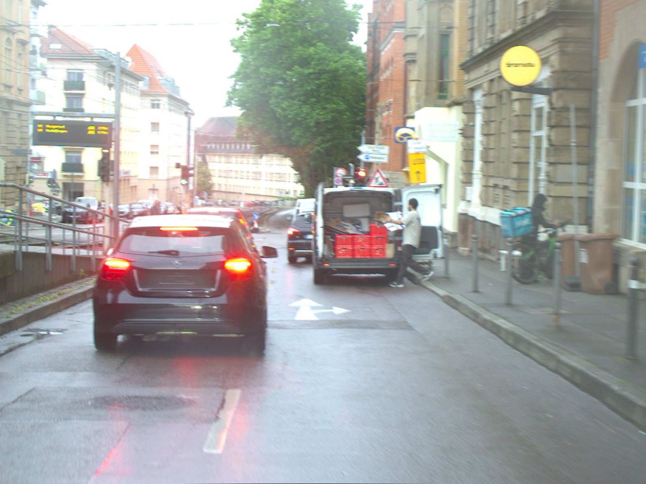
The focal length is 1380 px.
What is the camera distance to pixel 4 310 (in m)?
18.0

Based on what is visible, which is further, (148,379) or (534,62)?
(534,62)

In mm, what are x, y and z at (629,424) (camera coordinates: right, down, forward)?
(2210, 1313, 10034)

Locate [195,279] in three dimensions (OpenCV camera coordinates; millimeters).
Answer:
(-1236, 365, 13372)

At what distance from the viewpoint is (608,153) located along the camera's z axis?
26094 mm

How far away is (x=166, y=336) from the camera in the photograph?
13.4m

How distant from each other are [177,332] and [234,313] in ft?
1.92

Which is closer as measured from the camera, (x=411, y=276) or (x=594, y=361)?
(x=594, y=361)

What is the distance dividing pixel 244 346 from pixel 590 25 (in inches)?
569

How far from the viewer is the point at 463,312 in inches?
803

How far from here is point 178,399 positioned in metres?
11.2

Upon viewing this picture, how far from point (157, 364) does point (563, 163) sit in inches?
579

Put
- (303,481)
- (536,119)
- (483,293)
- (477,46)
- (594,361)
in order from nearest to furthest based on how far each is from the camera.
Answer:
(303,481)
(594,361)
(483,293)
(536,119)
(477,46)

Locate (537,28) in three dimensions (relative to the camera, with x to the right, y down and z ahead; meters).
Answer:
(4.49, -4.44, 29.08)

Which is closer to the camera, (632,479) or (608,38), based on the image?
(632,479)

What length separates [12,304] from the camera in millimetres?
18464

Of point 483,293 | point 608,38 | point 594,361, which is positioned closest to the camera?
point 594,361

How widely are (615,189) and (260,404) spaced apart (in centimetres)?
1263

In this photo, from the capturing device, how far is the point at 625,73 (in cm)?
2191

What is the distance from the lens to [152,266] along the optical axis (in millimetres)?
13435

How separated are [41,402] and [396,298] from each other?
13.0 metres

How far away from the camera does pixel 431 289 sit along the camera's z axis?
25.1 m

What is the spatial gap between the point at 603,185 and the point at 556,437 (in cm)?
1685
